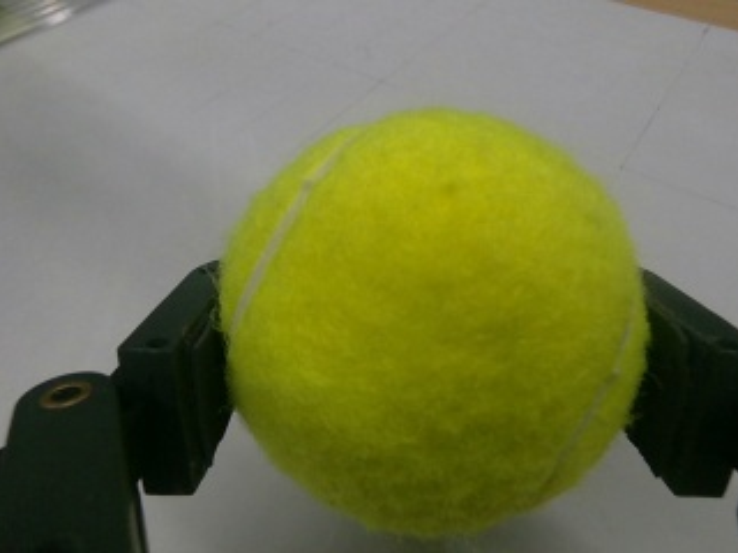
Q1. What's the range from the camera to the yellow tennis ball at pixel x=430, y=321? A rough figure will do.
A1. Approximately 2 in.

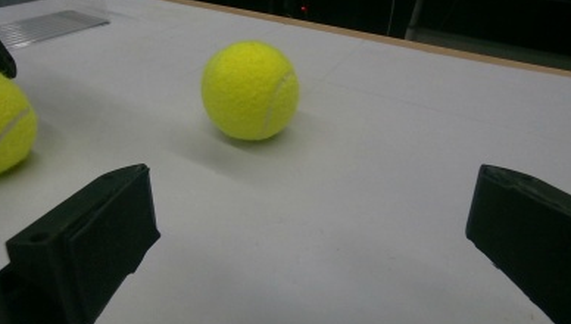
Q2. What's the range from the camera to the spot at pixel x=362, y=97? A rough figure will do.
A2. Approximately 12 in.

